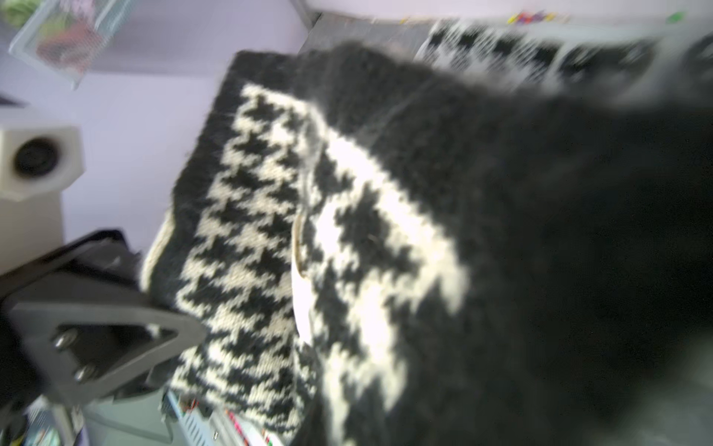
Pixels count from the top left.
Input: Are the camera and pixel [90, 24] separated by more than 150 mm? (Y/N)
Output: Y.
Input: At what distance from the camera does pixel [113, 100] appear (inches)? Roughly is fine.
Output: 18 in.
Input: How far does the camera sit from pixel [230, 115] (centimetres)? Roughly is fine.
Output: 15 cm.
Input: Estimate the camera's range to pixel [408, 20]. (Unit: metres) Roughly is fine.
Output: 0.52 m.
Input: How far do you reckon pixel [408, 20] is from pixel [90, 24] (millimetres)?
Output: 524 mm.
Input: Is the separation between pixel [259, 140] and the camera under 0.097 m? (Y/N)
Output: N.
